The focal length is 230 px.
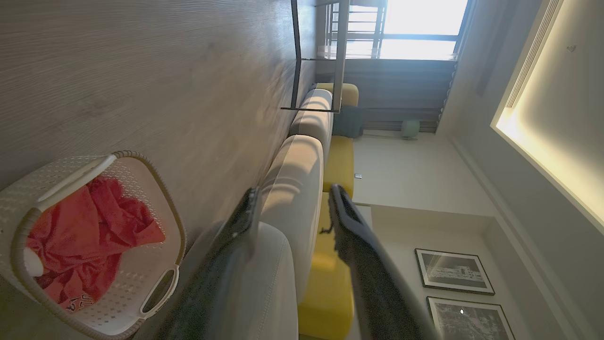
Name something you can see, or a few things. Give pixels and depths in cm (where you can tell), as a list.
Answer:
- laundry basket (155, 267): 47.2 cm
- black metal-frame table (316, 56)

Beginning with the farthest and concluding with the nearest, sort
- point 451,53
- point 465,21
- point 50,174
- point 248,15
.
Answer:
point 451,53 > point 465,21 > point 248,15 > point 50,174

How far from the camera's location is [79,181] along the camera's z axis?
275mm

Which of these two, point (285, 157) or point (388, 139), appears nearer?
point (285, 157)

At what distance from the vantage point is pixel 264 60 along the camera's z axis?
136.2 cm

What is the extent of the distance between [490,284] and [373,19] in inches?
148.94

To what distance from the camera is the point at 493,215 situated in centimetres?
261.8

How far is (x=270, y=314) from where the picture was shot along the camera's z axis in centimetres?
56.3

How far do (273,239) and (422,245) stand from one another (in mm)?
2547

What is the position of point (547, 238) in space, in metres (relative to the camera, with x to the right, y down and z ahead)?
(2.423, 0.757, 2.116)

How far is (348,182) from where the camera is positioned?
92.03 inches

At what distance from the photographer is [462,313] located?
2.00m

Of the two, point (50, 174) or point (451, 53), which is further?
point (451, 53)

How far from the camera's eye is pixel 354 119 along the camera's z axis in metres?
3.17

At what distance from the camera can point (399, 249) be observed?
2593 millimetres

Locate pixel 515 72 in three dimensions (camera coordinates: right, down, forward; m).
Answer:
(2.536, -1.046, 2.581)

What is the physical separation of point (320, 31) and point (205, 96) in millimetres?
3186

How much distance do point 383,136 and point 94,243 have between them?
14.093 ft
